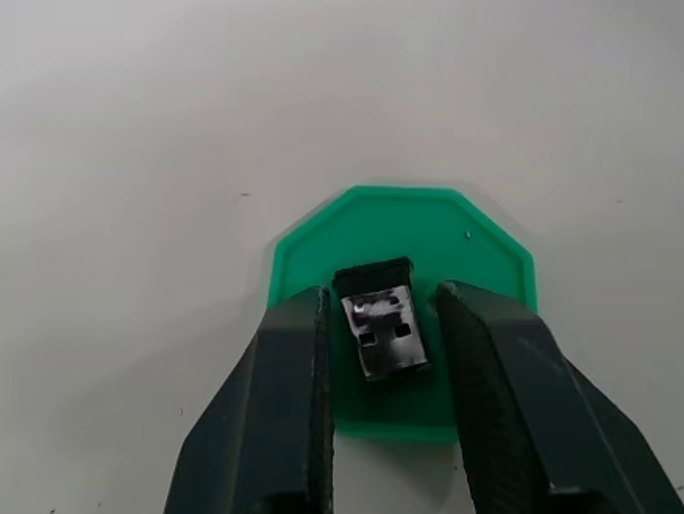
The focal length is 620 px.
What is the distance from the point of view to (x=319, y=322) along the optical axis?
0.08 metres

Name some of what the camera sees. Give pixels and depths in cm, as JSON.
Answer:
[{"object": "green disc", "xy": [397, 225], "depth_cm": 11.3}, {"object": "receiver", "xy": [384, 321], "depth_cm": 10.0}]

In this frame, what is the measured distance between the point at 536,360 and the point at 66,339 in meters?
0.08

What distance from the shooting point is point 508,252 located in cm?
11.0

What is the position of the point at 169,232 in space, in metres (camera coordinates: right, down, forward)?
(-0.034, -0.005, 0.120)

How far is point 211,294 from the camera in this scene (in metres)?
0.11

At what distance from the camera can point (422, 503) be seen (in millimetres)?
92

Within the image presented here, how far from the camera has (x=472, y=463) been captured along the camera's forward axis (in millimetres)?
83

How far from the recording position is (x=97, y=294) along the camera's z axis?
0.12 meters

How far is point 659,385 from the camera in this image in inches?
3.97

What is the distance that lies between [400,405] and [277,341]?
0.099ft

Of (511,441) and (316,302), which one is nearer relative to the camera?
(511,441)

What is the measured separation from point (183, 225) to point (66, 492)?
0.167 ft

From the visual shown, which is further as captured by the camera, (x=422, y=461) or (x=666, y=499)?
(x=422, y=461)

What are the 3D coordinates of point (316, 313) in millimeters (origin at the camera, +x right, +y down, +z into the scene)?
(-4, 8, 86)

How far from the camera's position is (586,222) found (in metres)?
0.12

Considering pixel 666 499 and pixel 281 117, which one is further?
pixel 281 117

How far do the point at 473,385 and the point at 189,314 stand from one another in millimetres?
54
